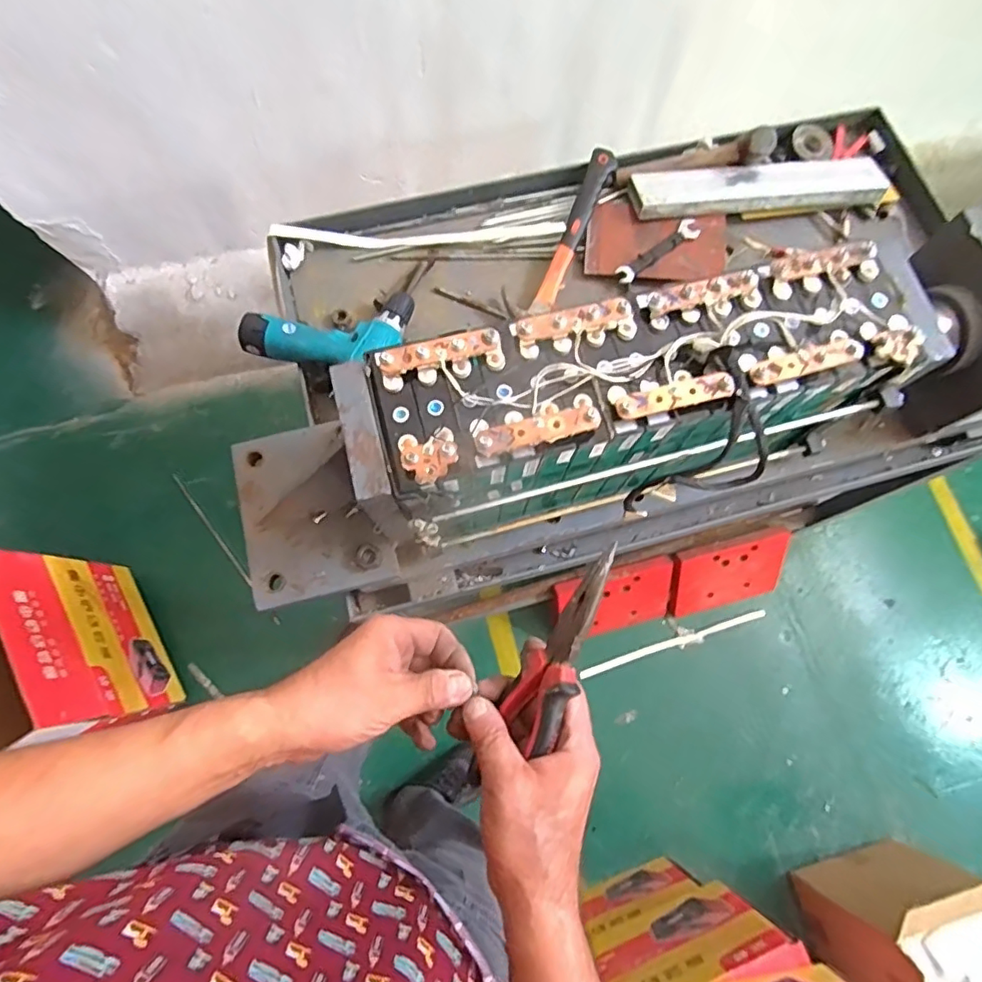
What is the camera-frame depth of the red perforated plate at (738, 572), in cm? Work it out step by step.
Edges: (673, 586), (786, 557)
Real size across the line of sight ≈ 27.3 cm
Size in pixels = √((786 - 673)² + (586 - 557)²) = 117 px
Focal length ≈ 570 px
Distance from the camera = focal length × real size / size in pixels = 570 × 27.3 / 117 = 133.0 cm
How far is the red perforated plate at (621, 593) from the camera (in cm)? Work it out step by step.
Edges: (554, 608), (672, 575)
Real size across the line of sight ≈ 28.0 cm
Size in pixels = √((672 - 554)² + (608 - 575)²) = 123 px
Distance from the camera = focal length × real size / size in pixels = 570 × 28.0 / 123 = 129.8 cm
